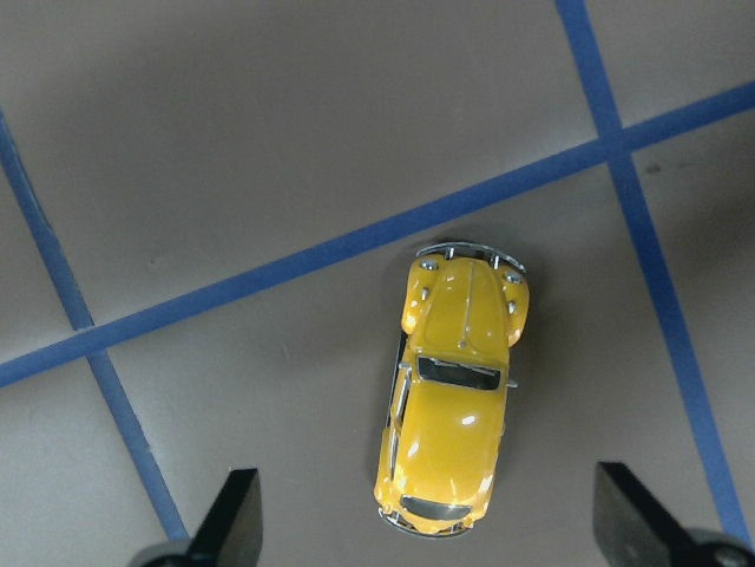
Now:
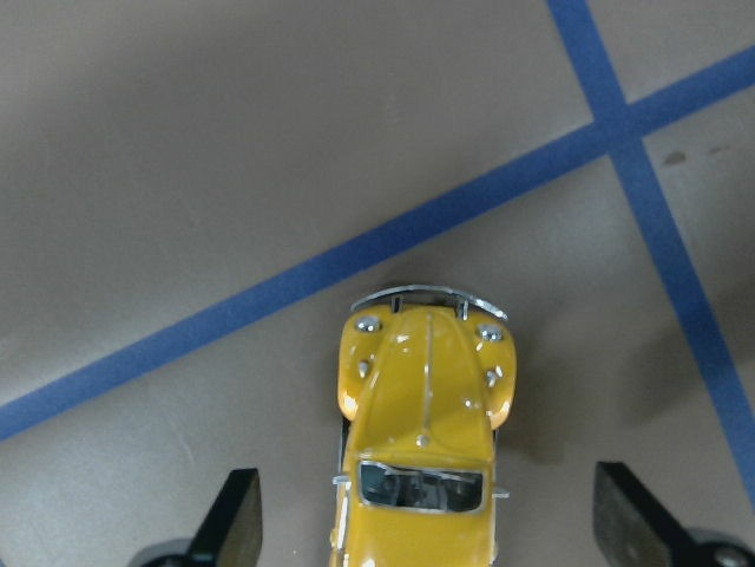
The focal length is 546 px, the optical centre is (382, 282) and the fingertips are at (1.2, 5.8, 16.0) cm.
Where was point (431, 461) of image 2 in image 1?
[466, 358]
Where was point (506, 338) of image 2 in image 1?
[523, 282]
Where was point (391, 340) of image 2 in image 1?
[444, 278]
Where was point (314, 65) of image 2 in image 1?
[403, 80]
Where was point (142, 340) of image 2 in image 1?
[261, 267]
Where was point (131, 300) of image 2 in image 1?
[258, 237]
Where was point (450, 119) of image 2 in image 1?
[496, 127]
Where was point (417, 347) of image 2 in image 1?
[461, 284]
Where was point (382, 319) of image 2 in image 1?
[439, 262]
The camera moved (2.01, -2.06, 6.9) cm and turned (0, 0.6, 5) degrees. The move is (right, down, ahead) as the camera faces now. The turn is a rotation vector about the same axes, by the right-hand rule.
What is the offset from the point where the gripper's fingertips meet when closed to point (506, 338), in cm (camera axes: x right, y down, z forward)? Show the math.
In image 1: (523, 282)
Lens distortion: small
Corrected for the turn = (523, 282) rotated by (0, -0.6, -5) degrees = (516, 270)
Shift in y = 270 - 338 = -68 px
Pixels from centre = 270 - 282 = -12 px
Depth = (focal length · move down - pixels from centre · move ahead) / shift = (546 · (-2.06) - (-12) · 6.9) / (-68) = (-1124.76 - (-82.8)) / (-68) = -1041.96 / (-68) = 15.3 cm
Right of the camera = (x - centre x) · depth / focal length = (506 - 382) · 15.3 / 546 = 3.5 cm
Down from the camera = (y - centre y) · depth / focal length = (338 - 282) · 15.3 / 546 = 1.6 cm
From the fingertips = (right, down, depth) - fingertips = (3.5, 1.6, 15.3) - (1.2, 5.8, 16.0) = (2.3, -4.2, -0.7) cm
Between the fingers? no
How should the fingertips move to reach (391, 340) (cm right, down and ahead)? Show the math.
In image 1: (444, 278)
Lens distortion: small
Corrected for the turn = (444, 278) rotated by (0, -0.6, -5) degrees = (438, 273)
Shift in y = 273 - 340 = -67 px
Pixels from centre = 273 - 282 = -9 px
Depth = (focal length · move down - pixels from centre · move ahead) / shift = (546 · (-2.06) - (-9) · 6.9) / (-67) = (-1124.76 - (-62.1)) / (-67) = -1062.66 / (-67) = 15.9 cm
Right of the camera = (x - centre x) · depth / focal length = (391 - 382) · 15.9 / 546 = 0.3 cm
Down from the camera = (y - centre y) · depth / focal length = (340 - 282) · 15.9 / 546 = 1.7 cm
From the fingertips = (right, down, depth) - fingertips = (0.3, 1.7, 15.9) - (1.2, 5.8, 16.0) = (-0.9, -4.1, -0.1) cm
Between the fingers? no
